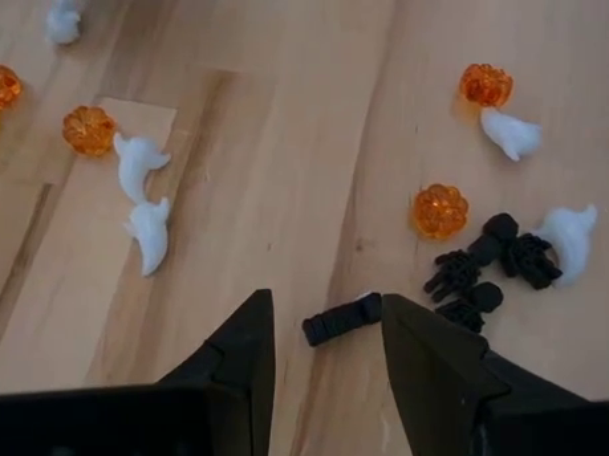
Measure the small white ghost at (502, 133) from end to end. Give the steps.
Physical size ≈ 2.5 cm
Edge pixels: (481, 126), (537, 147)
Apparent size = sqrt((537 - 481)^2 + (147 - 126)^2) = 60 px
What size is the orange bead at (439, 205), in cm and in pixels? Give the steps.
Physical size ≈ 2.3 cm
Edge pixels: (439, 184), (439, 239)
Apparent size = 239 - 184 = 55 px
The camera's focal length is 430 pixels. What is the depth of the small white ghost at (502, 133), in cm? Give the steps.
Depth = focal length * physical size / apparent size = 430 * 2.5 / 60 = 17.9 cm
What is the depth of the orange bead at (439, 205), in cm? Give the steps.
Depth = focal length * physical size / apparent size = 430 * 2.3 / 55 = 18.0 cm
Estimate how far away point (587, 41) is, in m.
0.206
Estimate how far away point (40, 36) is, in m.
0.230
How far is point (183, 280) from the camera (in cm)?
18.9
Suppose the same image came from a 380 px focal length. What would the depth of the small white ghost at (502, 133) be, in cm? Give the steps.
Depth = focal length * physical size / apparent size = 380 * 2.5 / 60 = 15.8 cm
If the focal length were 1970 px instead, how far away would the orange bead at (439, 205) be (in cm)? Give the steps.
Depth = focal length * physical size / apparent size = 1970 * 2.3 / 55 = 82.4 cm
